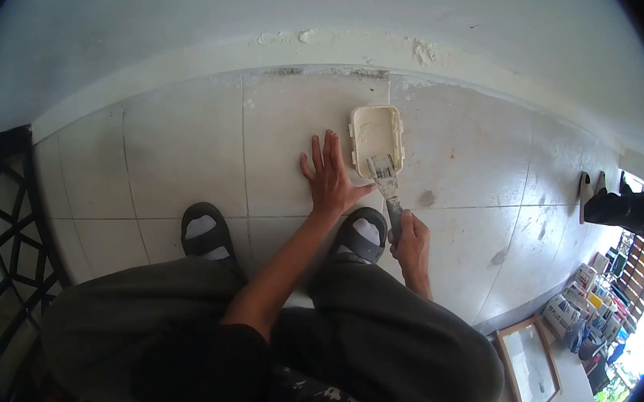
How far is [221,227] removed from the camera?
0.49m

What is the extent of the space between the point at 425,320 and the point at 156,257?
61.9 cm

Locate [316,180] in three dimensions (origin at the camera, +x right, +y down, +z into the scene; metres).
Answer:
(-0.010, -0.040, 0.463)

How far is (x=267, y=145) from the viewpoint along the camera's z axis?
462 mm

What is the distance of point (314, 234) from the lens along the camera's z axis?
42.5 centimetres

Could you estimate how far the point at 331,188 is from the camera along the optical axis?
0.46 metres

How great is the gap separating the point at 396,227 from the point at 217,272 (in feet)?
1.05

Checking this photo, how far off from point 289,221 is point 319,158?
15.9cm

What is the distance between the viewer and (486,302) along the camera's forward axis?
807mm

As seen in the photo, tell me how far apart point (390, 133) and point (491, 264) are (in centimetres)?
68.2

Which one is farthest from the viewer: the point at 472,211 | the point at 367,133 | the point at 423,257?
the point at 472,211

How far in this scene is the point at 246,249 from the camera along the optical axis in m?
0.53

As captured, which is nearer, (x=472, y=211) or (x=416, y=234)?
(x=416, y=234)

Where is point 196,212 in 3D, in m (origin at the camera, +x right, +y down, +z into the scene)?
(-0.264, 0.023, 0.462)

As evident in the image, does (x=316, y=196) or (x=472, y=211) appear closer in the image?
(x=316, y=196)

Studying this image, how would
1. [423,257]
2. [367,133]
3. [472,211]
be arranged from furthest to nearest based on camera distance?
1. [472,211]
2. [367,133]
3. [423,257]

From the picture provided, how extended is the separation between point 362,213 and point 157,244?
50.8 cm

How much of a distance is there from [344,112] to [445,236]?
1.509ft

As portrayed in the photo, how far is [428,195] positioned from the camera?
584 mm

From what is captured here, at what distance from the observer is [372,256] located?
0.51 m

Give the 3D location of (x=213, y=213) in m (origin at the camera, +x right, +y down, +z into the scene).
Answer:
(-0.229, 0.025, 0.475)

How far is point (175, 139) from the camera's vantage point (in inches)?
16.92

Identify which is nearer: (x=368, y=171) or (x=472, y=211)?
(x=368, y=171)
